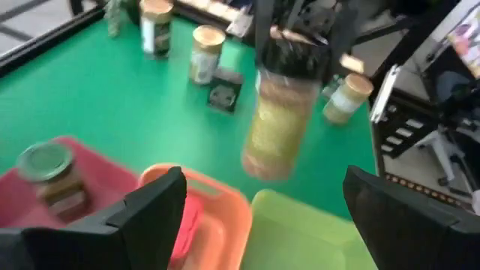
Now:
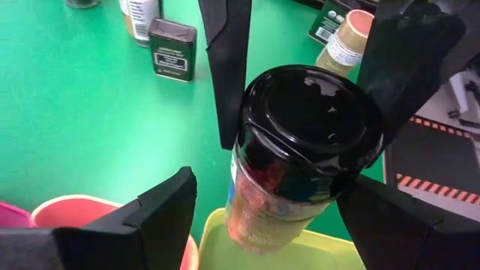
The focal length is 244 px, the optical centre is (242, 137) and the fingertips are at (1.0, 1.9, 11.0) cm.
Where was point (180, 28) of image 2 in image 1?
[234, 75]
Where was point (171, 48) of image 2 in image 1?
[225, 88]
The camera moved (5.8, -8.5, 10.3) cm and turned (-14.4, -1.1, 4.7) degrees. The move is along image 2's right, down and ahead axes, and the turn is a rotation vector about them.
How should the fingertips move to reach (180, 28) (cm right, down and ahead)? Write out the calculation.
Same point in image 1: (234, 75)
Lens distortion: small
Without the rotation = (234, 75) rotated by (14.4, 1.1, -4.7) degrees = (230, 5)
Parallax in x = 230 - 180 = 50 px
Pixels from centre = 230 - 242 = -12 px
Depth = (focal length * move right - pixels from centre * move ahead) / parallax = (244 * 5.8 - (-12) * 10.3) / 50 = (1415.2 - (-123.6)) / 50 = 1538.8 / 50 = 30.8 cm
Right of the camera = (x - centre x) * depth / focal length = (180 - 242) * 30.8 / 244 = -7.8 cm
Down from the camera = (y - centre y) * depth / focal length = (28 - 137) * 30.8 / 244 = -13.8 cm
Offset = (right, down, depth) - fingertips = (-7.8, -13.8, 30.8) - (1.0, 1.9, 11.0) = (-8.8, -15.7, 19.8) cm
Between the fingers? no
